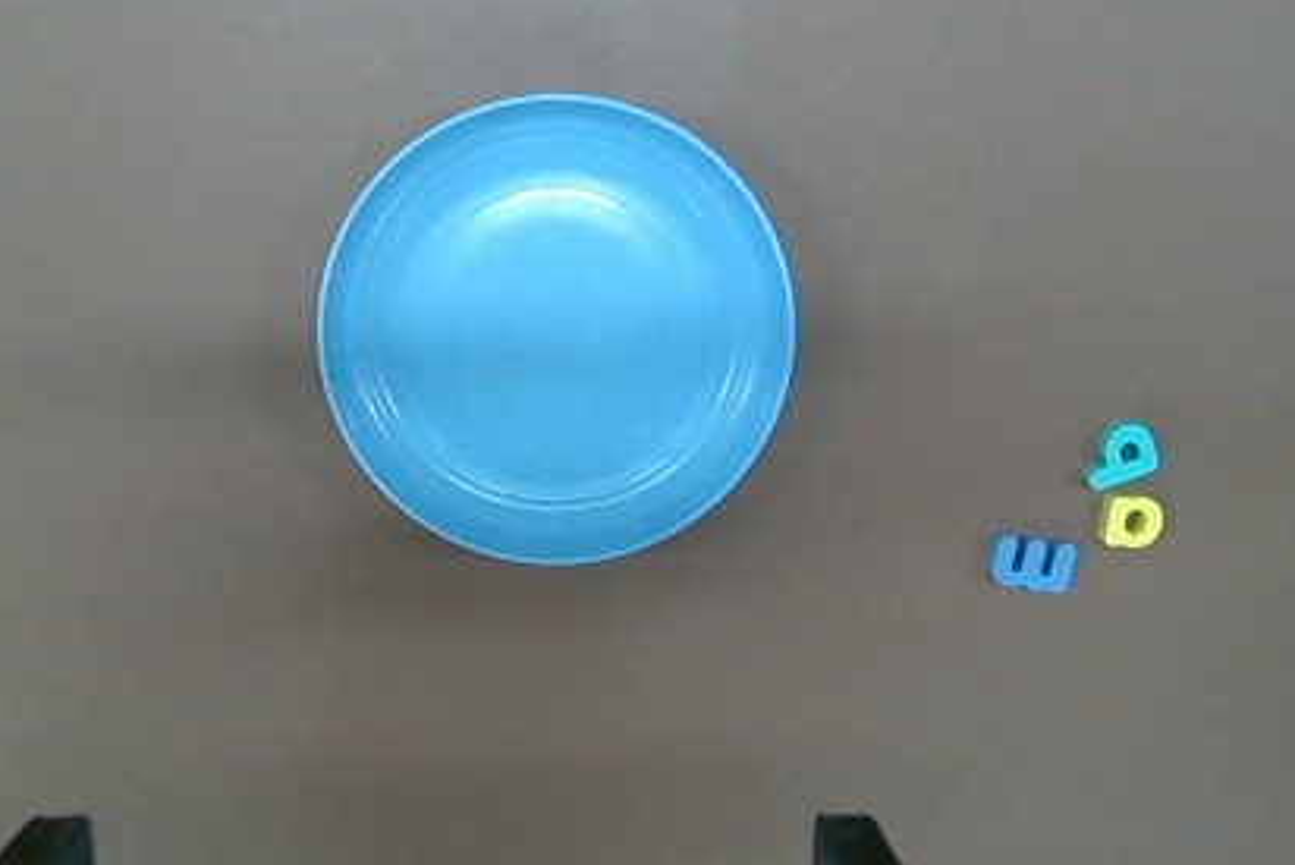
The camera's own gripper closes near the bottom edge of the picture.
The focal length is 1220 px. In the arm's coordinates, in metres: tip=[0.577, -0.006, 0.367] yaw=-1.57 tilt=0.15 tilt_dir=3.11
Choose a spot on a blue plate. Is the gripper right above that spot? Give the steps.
Blue plate: at (557, 328)
Where the gripper would land: (513, 320)
Offset right in the image ~ 0.019 m
Offset up in the image ~ -0.004 m
Image right, in the arm's axes = (cos(yaw), sin(yaw)) = (cos(-1.57), sin(-1.57)) = (0.001, -1.000)
Image up, in the arm's axes = (-sin(yaw), cos(yaw)) = (1.000, 0.001)
Move = offset right * image right + offset up * image up = 0.019 * (0.001, -1.000) + (-0.004) * (1.000, 0.001) = (-0.004, -0.019) m
Goal = tip + move = (0.577, -0.006) + (-0.004, -0.019) = (0.573, -0.025) m
Length of the move = sqrt((-0.004)**2 + (-0.019)**2) = 0.019 m
Lined up (within 0.02 m)? 0.019 < 0.02, so yes
